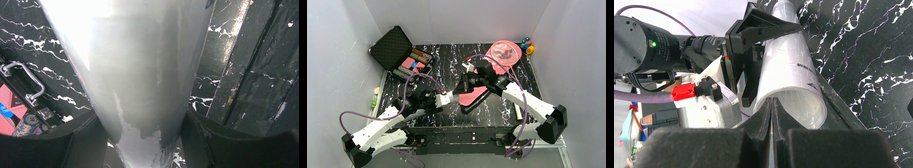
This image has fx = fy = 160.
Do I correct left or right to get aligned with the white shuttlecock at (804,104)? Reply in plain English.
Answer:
That's right.
